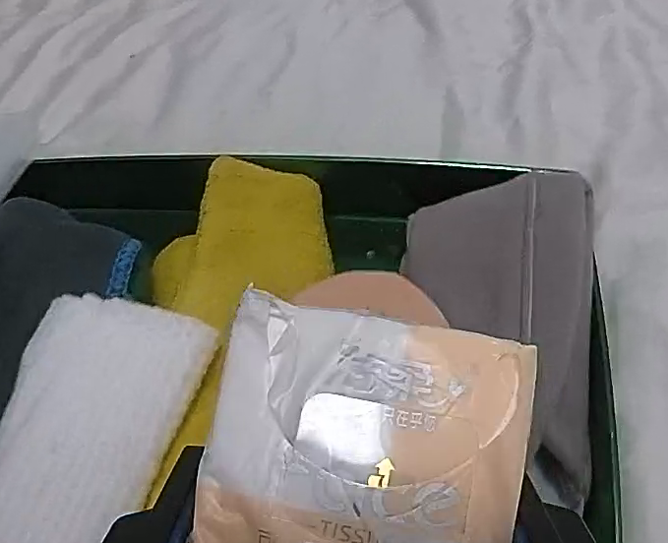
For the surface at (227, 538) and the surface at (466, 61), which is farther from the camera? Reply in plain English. Out of the surface at (227, 538) and the surface at (466, 61), the one further from the camera is the surface at (466, 61).
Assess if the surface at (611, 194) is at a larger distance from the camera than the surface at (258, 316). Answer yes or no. Yes
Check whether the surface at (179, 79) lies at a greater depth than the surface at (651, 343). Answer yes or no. Yes
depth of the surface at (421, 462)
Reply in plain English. From the viewpoint of this photo, the surface at (421, 462) is 8.8 centimetres away.
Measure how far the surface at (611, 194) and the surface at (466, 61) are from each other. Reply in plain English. A straight line from the surface at (611, 194) to the surface at (466, 61) would be 11.2 centimetres long.
